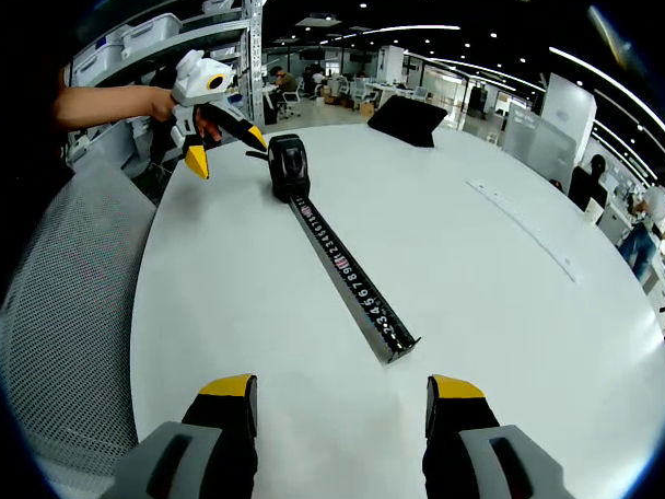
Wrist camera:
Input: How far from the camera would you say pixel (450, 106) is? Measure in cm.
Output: 415.5 cm
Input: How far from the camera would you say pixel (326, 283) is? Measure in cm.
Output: 21.5 cm
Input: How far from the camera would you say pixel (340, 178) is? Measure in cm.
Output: 36.4 cm
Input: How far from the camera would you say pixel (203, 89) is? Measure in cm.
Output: 23.0 cm
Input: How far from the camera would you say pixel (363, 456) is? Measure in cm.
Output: 10.8 cm
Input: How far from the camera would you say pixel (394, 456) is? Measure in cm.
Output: 10.6 cm
